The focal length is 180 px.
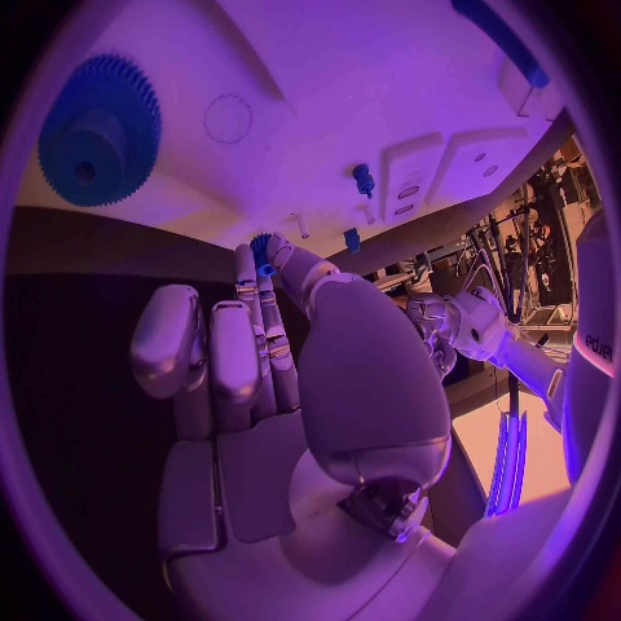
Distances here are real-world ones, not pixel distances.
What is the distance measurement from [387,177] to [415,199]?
0.226 feet

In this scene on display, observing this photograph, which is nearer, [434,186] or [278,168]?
[278,168]

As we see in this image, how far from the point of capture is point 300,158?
9.7 cm

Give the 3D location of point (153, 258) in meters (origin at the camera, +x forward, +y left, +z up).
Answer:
(0.130, 0.151, 0.042)

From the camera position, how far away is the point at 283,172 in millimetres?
105

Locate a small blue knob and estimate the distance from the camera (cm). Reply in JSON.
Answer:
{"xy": [362, 176], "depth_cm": 11.5}

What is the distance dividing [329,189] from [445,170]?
0.393 ft

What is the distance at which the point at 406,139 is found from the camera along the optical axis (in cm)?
9.1

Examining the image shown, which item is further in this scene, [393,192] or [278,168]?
[393,192]

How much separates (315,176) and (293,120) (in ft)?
0.156

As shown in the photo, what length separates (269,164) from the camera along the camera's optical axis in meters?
0.095

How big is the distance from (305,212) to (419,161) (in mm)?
110

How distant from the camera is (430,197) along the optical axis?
164 mm

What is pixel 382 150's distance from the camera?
102 mm

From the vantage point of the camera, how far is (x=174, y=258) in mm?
149

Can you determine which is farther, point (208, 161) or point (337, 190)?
point (337, 190)

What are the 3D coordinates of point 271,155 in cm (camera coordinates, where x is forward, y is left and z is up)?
(8.8, 2.1, 7.5)

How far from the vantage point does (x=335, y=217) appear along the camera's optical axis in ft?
0.598

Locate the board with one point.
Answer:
[362, 78]

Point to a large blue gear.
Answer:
(100, 130)
